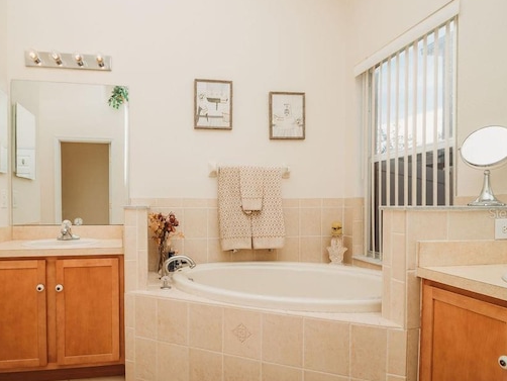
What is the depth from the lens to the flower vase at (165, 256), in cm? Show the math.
Opposite edges: (162, 240), (162, 275)
Real size across the view ≈ 24.9 cm
Size in pixels = 275 - 240 = 35 px
Focal length ≈ 330 px
Distance from the camera = focal length · real size / size in pixels = 330 · 24.9 / 35 = 234.8 cm
